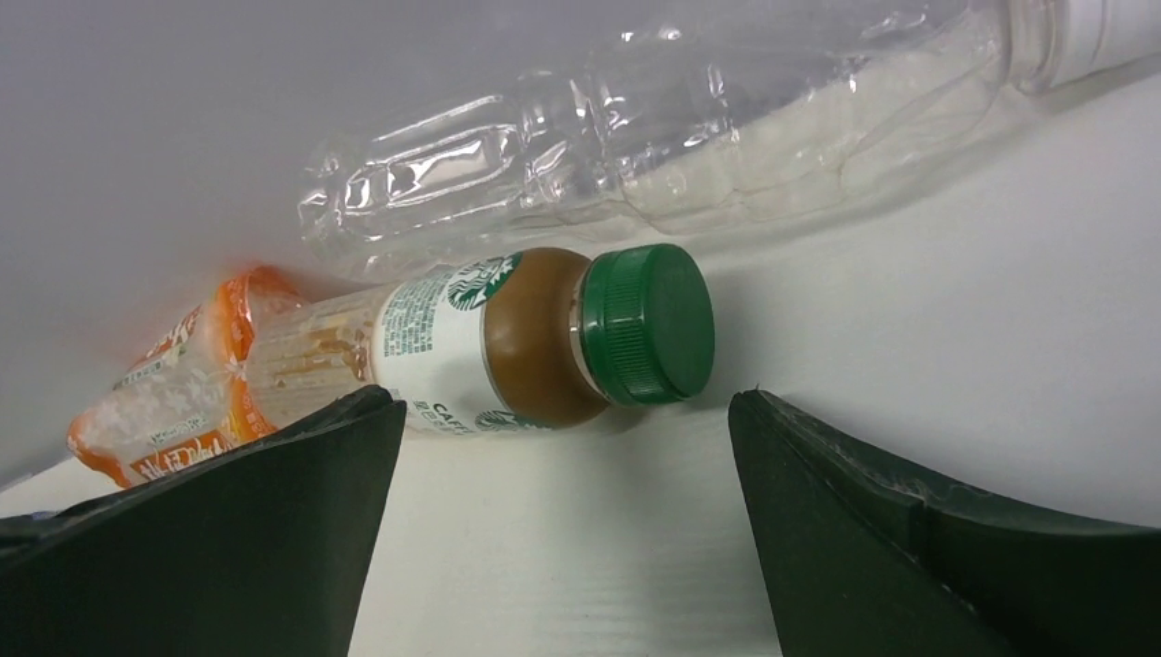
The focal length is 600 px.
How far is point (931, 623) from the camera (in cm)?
6.8
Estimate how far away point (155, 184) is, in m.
0.204
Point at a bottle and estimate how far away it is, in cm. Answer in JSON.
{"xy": [534, 336], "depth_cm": 14.6}
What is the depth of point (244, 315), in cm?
24.6
